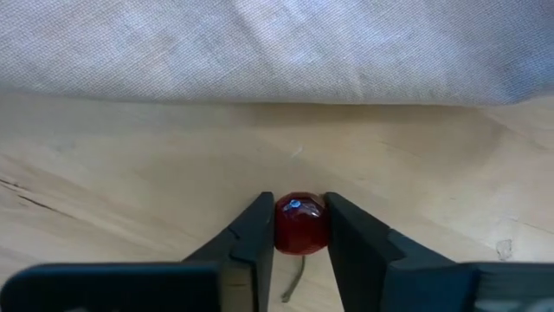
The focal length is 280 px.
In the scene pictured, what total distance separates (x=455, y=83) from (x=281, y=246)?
0.075 meters

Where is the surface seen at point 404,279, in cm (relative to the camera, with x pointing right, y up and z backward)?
(2.4, -2.3, -5.3)

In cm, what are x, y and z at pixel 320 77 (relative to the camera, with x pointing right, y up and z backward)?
(1.2, 2.4, -8.3)

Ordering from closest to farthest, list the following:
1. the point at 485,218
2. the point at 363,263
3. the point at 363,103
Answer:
the point at 363,263 < the point at 363,103 < the point at 485,218

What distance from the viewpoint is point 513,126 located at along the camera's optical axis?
102mm

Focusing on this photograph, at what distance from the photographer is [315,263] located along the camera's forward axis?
0.116 metres

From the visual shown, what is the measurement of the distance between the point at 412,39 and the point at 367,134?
3.4 centimetres

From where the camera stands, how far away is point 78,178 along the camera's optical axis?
0.340ft

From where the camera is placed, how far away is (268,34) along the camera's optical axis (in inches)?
3.05

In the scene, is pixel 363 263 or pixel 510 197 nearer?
pixel 363 263

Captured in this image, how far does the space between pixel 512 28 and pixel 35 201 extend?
168 millimetres

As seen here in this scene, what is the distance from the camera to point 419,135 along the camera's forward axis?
10.2 cm

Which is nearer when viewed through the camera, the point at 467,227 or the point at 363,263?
the point at 363,263

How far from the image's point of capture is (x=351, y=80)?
0.275ft

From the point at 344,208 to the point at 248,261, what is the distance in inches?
1.66

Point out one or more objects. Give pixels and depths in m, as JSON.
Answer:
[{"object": "beige cloth", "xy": [259, 48], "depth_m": 0.079}, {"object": "small red cherry", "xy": [301, 226], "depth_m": 0.093}]

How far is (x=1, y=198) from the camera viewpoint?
10.5cm

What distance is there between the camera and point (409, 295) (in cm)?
5.2
